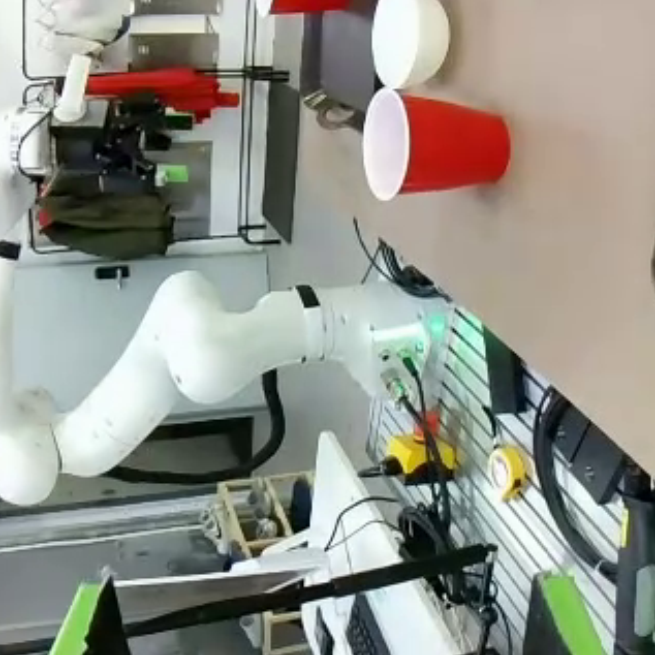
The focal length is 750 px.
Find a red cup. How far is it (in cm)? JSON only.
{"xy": [424, 145], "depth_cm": 58.2}
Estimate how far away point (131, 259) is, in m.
4.199
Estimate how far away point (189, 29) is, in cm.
363.0
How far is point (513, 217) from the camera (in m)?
0.630
